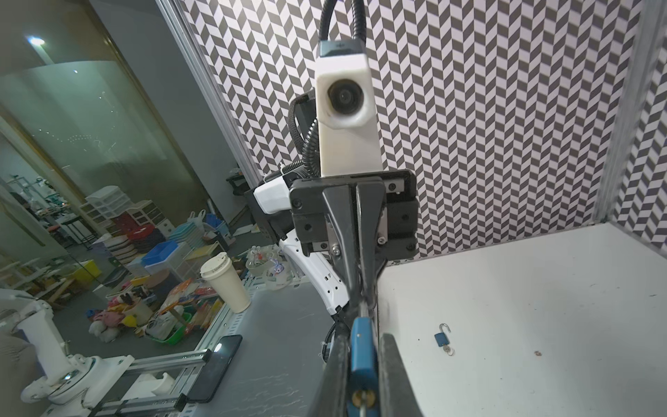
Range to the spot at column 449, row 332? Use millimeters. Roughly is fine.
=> From where the picture was taken, the spot at column 449, row 332 is about 551 millimeters away.
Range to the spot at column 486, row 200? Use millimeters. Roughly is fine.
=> From where the picture was taken, the spot at column 486, row 200 is about 703 millimeters away.
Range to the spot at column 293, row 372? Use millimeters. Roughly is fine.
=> From where the picture was taken, the spot at column 293, row 372 is about 568 millimeters away.
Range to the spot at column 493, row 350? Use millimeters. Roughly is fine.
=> From where the picture was taken, the spot at column 493, row 350 is about 494 millimeters away.
